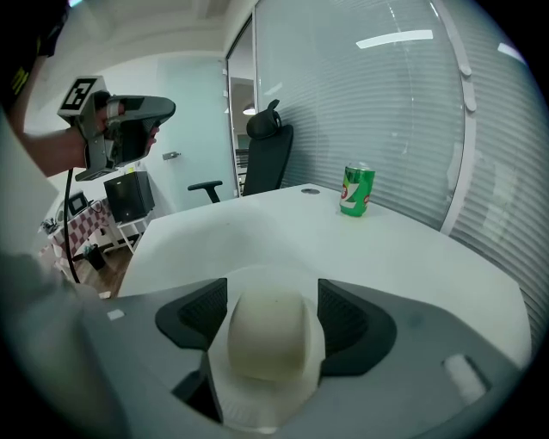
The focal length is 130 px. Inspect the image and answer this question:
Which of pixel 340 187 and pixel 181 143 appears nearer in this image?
pixel 340 187

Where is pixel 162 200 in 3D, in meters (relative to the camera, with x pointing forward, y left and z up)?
(1.411, 1.505, 0.254)

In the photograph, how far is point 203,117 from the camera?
128.5 cm

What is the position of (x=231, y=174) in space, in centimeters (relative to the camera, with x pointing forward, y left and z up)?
(180.4, 62.9, 66.6)

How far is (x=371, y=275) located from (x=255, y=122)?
0.850m

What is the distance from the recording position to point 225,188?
6.040ft

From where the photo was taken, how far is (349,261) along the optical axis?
16.8 cm

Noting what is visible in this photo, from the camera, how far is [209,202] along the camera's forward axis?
1778 mm

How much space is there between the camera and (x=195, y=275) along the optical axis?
0.157 meters

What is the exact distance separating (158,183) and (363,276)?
2.063 m

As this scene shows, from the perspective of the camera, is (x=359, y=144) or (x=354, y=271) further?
(x=359, y=144)

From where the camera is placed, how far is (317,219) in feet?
0.912

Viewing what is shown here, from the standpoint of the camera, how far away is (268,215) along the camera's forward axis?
0.985 ft

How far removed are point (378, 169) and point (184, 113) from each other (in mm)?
2034

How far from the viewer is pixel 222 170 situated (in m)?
1.709

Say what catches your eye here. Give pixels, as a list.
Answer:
- white round paper plate (250,405)
- pale round bun (266,330)
- white square table (412,257)

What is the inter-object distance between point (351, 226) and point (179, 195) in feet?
6.429

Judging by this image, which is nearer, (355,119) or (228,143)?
(355,119)
